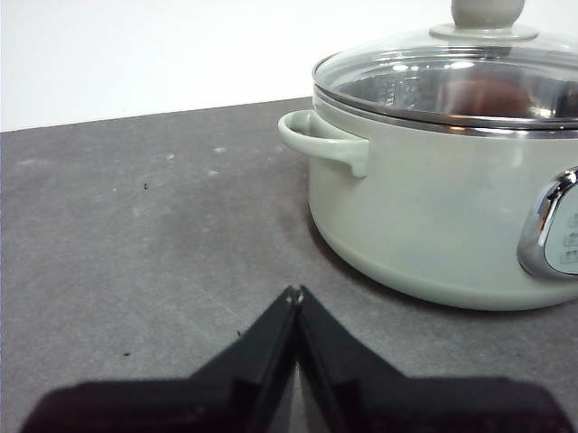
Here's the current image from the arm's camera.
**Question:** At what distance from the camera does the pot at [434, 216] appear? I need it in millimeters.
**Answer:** Approximately 233 mm.

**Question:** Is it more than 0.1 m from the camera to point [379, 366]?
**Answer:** nope

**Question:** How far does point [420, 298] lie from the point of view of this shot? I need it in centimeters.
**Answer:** Its depth is about 27.7 cm.

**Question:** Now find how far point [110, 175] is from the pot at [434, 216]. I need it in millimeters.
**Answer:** I'd say 407 mm.

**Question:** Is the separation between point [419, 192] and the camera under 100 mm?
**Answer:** nope

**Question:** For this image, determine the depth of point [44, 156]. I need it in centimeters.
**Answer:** 56.1 cm or so.

